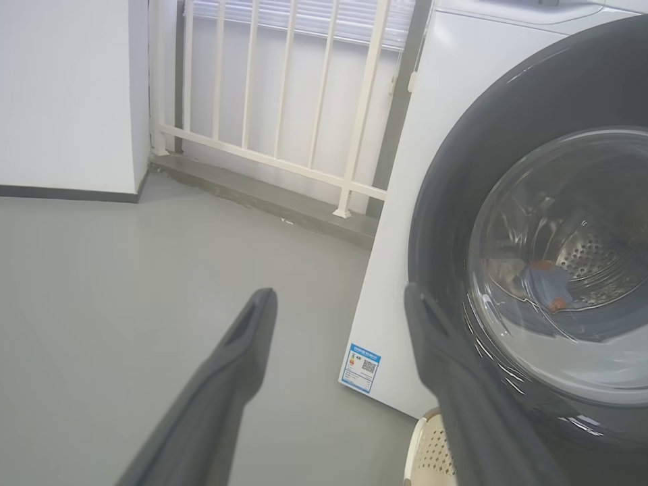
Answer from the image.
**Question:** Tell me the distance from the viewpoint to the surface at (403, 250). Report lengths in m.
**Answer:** 0.546 m

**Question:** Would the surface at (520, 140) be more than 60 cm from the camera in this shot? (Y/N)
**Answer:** N

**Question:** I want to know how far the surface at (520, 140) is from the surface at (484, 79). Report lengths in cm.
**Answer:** 9.5 cm

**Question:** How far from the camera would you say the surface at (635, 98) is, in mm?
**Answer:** 338 mm

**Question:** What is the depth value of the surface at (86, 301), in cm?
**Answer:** 86.3 cm

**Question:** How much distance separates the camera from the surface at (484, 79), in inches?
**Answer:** 16.4 in

